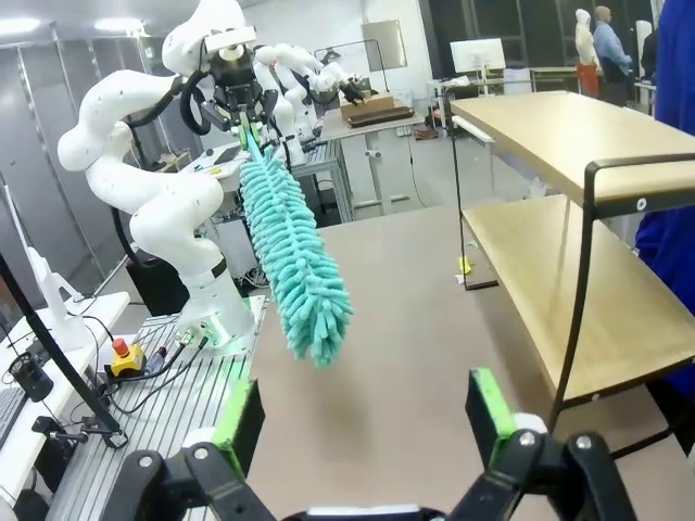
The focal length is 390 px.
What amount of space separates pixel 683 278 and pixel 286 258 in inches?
26.48

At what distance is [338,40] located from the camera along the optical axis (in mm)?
5482

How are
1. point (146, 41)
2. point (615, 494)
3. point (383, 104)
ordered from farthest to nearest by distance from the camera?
1. point (146, 41)
2. point (383, 104)
3. point (615, 494)

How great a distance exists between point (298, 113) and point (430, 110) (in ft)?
12.382

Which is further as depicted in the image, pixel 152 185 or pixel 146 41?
pixel 146 41

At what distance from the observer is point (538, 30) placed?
5432mm

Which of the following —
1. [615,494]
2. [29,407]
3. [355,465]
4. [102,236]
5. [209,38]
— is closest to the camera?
[615,494]

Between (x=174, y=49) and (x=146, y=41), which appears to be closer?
(x=174, y=49)

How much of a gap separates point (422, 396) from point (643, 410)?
1.037ft

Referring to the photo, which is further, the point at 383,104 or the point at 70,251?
the point at 70,251

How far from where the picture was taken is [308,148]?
2474 mm

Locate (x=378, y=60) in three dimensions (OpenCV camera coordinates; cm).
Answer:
(48.7, -339.3, 568.3)

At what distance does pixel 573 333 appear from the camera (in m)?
0.241

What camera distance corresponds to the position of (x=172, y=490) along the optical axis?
0.308 feet

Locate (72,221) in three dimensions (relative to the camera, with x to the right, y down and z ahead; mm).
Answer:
(-2977, -526, 3472)

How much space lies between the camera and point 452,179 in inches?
141.05

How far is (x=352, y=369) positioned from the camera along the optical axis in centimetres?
59.7

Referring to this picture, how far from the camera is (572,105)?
407mm

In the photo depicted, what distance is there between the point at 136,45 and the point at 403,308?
568.9cm

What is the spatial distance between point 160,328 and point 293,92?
6.592 feet

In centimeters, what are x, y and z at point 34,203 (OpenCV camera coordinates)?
(-309.8, -66.4, 293.7)

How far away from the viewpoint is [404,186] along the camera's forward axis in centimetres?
361.7

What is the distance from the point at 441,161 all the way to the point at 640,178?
13.716ft
